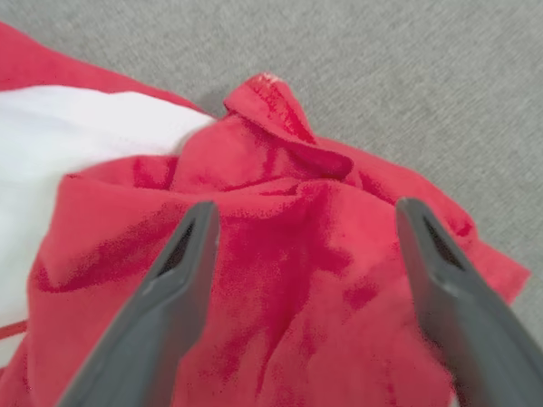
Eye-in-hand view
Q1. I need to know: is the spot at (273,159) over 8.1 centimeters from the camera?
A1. Yep

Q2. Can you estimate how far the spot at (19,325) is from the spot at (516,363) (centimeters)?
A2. ~13.9 centimeters

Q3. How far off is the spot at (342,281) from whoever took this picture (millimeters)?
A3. ~125 millimeters

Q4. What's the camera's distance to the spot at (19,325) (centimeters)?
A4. ~14.3 centimeters

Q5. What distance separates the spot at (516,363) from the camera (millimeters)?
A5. ~63 millimeters

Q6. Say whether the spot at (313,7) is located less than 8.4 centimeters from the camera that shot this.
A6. Nope

